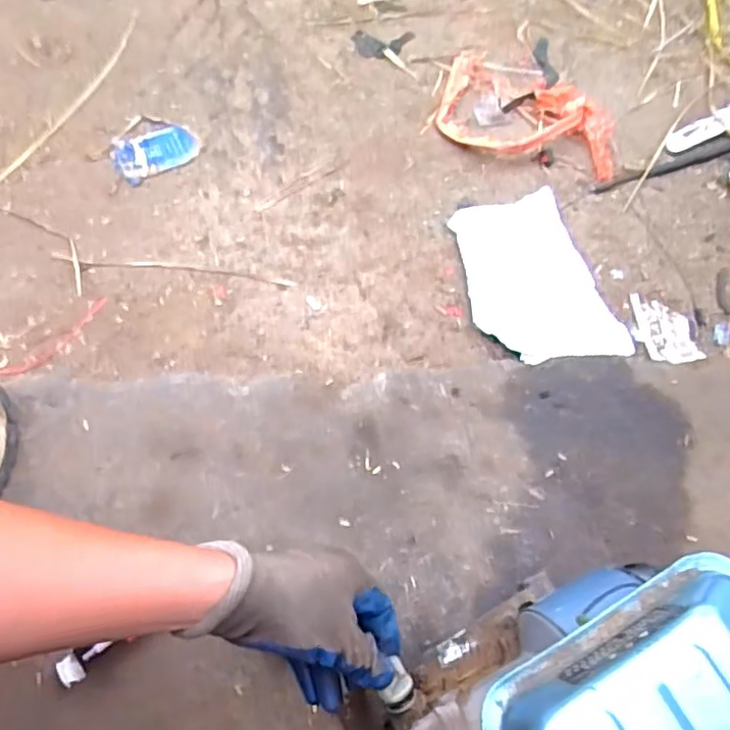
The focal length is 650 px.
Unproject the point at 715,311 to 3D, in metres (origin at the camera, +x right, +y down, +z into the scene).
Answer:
(0.437, -0.067, 0.815)

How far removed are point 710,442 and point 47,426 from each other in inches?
24.76

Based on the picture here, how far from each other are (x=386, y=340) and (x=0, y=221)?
1.775ft

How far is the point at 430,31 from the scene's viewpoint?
1.051 metres

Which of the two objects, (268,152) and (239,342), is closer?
(239,342)

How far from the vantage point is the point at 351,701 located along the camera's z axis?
0.525 m

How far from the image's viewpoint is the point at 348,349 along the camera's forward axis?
77.9 centimetres

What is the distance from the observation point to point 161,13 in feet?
3.386

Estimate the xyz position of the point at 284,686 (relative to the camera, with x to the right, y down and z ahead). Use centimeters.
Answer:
(-6.6, 26.5, 53.7)

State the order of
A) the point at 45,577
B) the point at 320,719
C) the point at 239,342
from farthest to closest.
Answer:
the point at 239,342 > the point at 320,719 > the point at 45,577

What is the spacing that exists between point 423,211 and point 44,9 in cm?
73.2

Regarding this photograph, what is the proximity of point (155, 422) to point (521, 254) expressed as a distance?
49.1 cm

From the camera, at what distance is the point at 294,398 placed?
62.6cm

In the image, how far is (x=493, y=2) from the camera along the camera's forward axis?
1.095m

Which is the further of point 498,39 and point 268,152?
point 498,39

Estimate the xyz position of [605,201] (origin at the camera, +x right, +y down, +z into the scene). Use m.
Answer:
(0.326, -0.222, 0.886)

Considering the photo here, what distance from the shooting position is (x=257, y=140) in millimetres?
930

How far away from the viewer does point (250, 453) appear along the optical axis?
1.992ft

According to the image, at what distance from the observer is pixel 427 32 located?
1.050m

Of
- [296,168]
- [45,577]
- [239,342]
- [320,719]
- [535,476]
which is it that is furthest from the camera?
[296,168]

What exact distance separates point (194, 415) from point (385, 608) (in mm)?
271

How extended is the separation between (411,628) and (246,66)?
85.1 cm

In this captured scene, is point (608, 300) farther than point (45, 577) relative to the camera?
Yes
